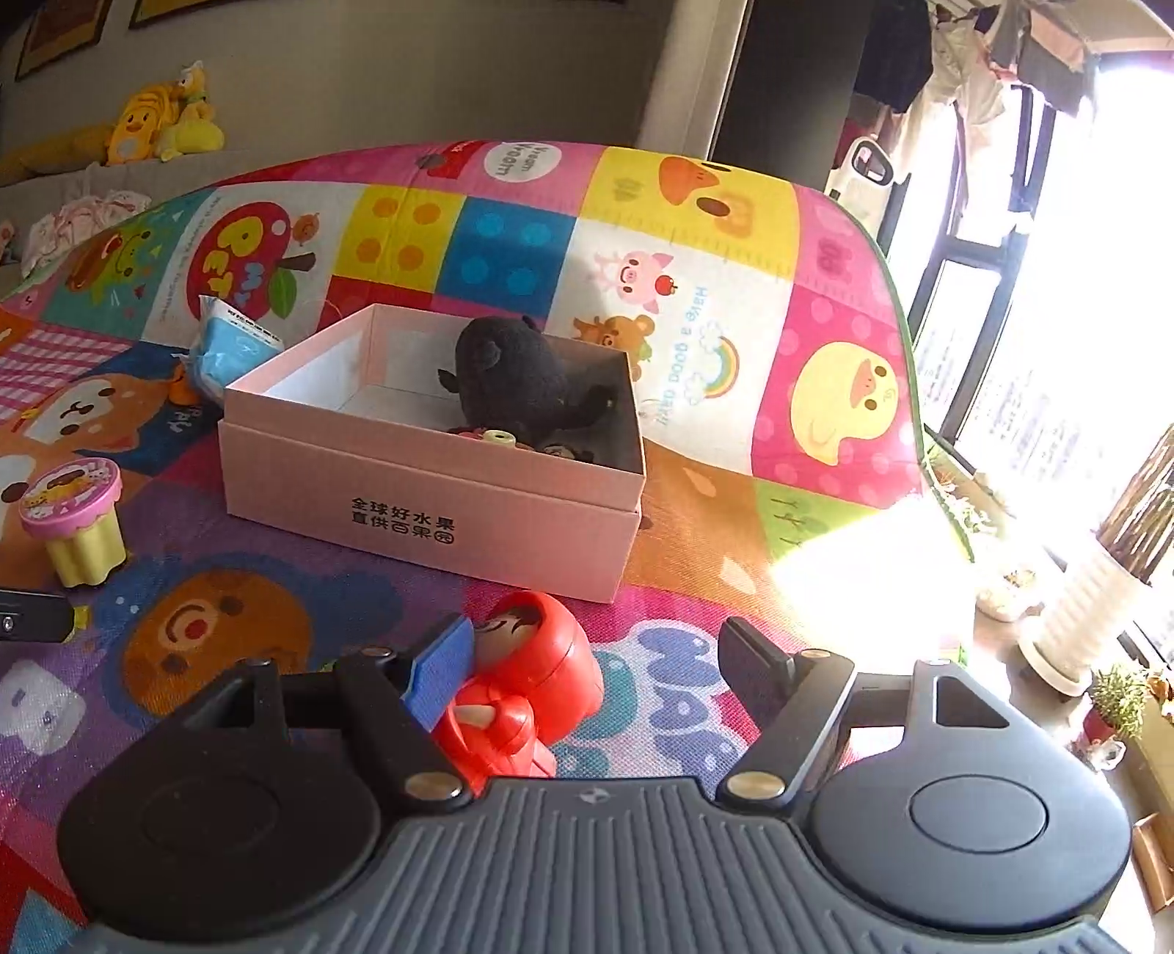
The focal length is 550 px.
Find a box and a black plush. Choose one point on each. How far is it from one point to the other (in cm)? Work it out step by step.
Box: at (336, 448), depth ≈ 21.2 cm
Black plush: at (511, 382), depth ≈ 31.8 cm
Offset in the image plane ≈ 7.6 cm
Depth offset = 31.8 − 21.2 = 10.6 cm
Total distance = √(offset in the image plane² + depth offset²) = √(7.6² + 10.6²) = 13.0 cm
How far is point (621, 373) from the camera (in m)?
0.373
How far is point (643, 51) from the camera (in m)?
0.951
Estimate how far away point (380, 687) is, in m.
0.080
